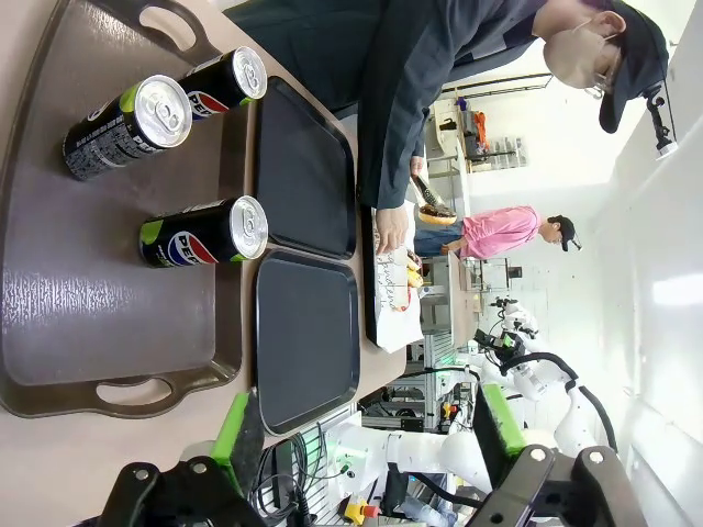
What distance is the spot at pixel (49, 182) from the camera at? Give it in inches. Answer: 9.9 inches
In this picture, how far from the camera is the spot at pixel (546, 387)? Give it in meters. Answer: 1.015 meters
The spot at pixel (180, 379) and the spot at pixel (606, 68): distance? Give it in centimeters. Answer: 79.2 centimeters
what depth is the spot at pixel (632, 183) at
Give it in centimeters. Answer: 272.3 centimeters
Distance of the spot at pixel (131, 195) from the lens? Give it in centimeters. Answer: 33.3 centimeters
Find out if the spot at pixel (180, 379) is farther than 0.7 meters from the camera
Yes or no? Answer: No
